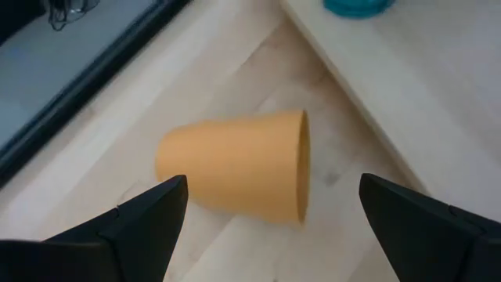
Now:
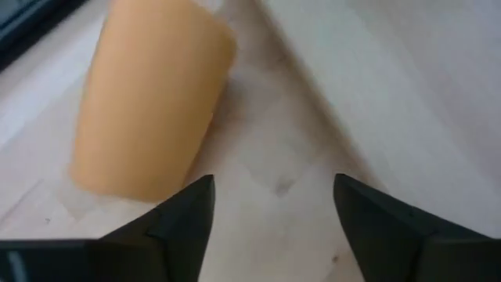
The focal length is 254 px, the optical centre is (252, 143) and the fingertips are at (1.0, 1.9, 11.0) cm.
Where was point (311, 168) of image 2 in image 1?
[353, 164]
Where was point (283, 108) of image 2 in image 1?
[325, 117]
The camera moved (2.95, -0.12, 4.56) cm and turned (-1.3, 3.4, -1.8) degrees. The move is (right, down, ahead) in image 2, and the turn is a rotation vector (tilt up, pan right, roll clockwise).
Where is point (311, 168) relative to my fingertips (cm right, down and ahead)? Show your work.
Match in image 1: (353, 164)
Lens distortion: small
With the camera's turn undone = (353, 164) rotated by (1.3, -3.4, 1.8) degrees = (335, 161)
Disparity in x = 335 - 311 = 24 px
Pixels from centre = 335 - 252 = 83 px
Depth = (focal length × move right - pixels from centre × move ahead) / disparity = (254 × 2.95 - 83 × 4.56) / 24 = (749.3 - 378.48) / 24 = 370.82 / 24 = 15.5 cm
Right of the camera = (x - centre x) × depth / focal length = (311 - 252) × 15.5 / 254 = 3.6 cm
Down from the camera = (y - centre y) × depth / focal length = (168 - 143) × 15.5 / 254 = 1.5 cm
Offset = (right, down, depth) - fingertips = (3.6, 1.5, 15.5) - (1.0, 1.9, 11.0) = (2.6, -0.4, 4.5) cm
Would the fingertips close on that exact spot? no
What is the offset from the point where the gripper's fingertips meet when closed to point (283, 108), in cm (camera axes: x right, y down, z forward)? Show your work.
Match in image 1: (325, 117)
Lens distortion: small
With the camera's turn undone = (325, 117) rotated by (1.3, -3.4, 1.8) degrees = (310, 114)
Disparity in x = 310 - 283 = 27 px
Pixels from centre = 310 - 252 = 58 px
Depth = (focal length × move right - pixels from centre × move ahead) / disparity = (254 × 2.95 - 58 × 4.56) / 27 = (749.3 - 264.48) / 27 = 484.82 / 27 = 18.0 cm
Right of the camera = (x - centre x) × depth / focal length = (283 - 252) × 18.0 / 254 = 2.2 cm
Down from the camera = (y - centre y) × depth / focal length = (108 - 143) × 18.0 / 254 = -2.5 cm
Offset = (right, down, depth) - fingertips = (2.2, -2.5, 18.0) - (1.0, 1.9, 11.0) = (1.2, -4.4, 7.0) cm
Would the fingertips close on that exact spot? no
